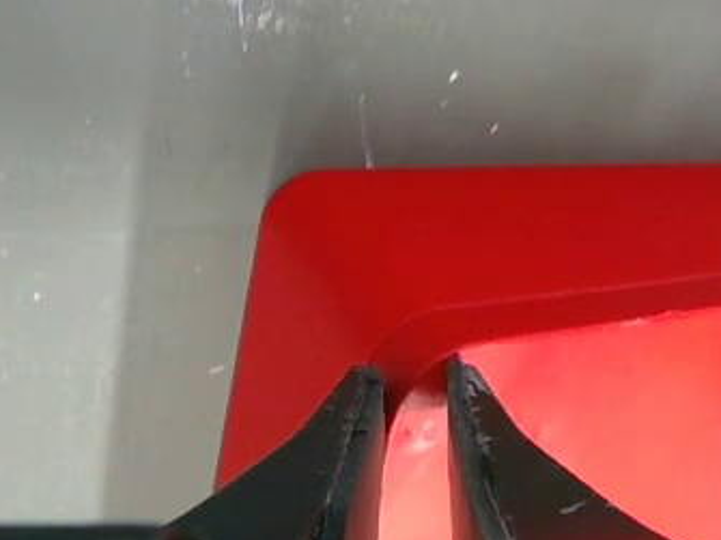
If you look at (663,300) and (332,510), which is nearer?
(332,510)

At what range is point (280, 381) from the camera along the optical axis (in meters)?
0.188

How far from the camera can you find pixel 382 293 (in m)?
0.157

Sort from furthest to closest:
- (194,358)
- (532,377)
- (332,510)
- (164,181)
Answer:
1. (194,358)
2. (164,181)
3. (532,377)
4. (332,510)

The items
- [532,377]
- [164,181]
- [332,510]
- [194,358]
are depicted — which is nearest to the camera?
[332,510]

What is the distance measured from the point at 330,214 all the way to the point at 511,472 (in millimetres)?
95

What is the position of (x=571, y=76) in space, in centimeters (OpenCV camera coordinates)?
(5.3, -4.9, 20.9)

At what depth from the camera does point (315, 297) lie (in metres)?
0.170

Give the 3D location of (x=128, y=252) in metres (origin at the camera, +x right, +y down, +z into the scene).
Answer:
(-0.050, -0.004, 0.183)

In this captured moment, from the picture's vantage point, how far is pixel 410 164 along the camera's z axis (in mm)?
203

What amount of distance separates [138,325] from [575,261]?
100mm

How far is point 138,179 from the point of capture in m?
0.174

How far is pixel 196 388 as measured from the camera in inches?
8.46

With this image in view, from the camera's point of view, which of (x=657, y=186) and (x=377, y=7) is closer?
(x=377, y=7)

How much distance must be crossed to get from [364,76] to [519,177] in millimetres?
53

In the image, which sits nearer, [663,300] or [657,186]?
[663,300]

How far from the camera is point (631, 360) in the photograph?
17.0cm

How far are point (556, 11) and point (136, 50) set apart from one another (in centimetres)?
9.7

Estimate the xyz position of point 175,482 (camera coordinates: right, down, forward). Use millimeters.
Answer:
(-50, 58, 231)

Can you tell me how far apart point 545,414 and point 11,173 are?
0.113 metres

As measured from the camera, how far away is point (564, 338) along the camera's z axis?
0.512 ft

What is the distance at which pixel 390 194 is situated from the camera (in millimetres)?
189

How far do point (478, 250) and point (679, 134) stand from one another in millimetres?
99
